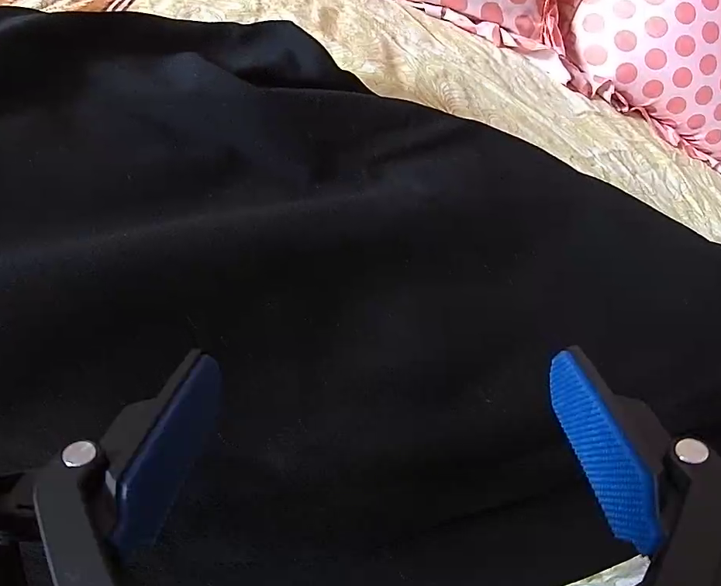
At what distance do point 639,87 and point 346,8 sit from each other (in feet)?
1.21

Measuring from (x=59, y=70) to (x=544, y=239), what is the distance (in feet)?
0.79

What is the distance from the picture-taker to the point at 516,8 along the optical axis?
0.42 meters

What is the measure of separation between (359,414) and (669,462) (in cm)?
9.0

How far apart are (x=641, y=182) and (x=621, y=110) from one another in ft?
0.54

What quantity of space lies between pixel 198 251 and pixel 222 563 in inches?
3.63

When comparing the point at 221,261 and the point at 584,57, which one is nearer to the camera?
the point at 221,261

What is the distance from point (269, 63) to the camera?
0.21m

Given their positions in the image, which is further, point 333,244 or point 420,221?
point 420,221

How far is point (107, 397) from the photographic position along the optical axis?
0.375 feet

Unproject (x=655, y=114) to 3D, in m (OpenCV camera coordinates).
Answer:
(0.378, -0.218, 0.493)

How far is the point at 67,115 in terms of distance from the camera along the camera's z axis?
161 millimetres

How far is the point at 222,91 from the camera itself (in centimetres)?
18.2

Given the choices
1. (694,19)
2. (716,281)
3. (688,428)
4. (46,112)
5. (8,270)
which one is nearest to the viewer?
(8,270)

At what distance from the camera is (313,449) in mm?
127

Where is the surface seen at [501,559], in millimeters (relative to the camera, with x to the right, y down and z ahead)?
(39, 80, 120)

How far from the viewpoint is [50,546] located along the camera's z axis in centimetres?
5.0

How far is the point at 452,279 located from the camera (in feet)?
0.60

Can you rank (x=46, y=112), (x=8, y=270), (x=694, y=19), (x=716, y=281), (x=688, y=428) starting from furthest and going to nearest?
(x=694, y=19) → (x=716, y=281) → (x=688, y=428) → (x=46, y=112) → (x=8, y=270)

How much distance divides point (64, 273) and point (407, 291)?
4.55 inches

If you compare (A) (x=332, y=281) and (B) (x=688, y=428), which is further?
(B) (x=688, y=428)

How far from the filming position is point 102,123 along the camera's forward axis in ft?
0.55

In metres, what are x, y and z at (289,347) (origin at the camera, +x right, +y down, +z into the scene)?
(-0.021, 0.017, 0.143)
